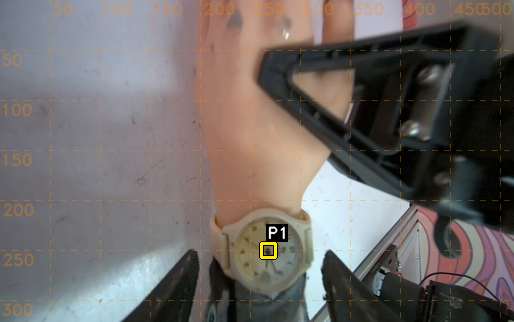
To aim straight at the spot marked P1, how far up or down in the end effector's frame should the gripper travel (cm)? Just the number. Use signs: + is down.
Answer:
-1.1
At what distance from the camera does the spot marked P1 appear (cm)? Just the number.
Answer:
8.8
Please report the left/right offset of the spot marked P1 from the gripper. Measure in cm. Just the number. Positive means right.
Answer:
0.6
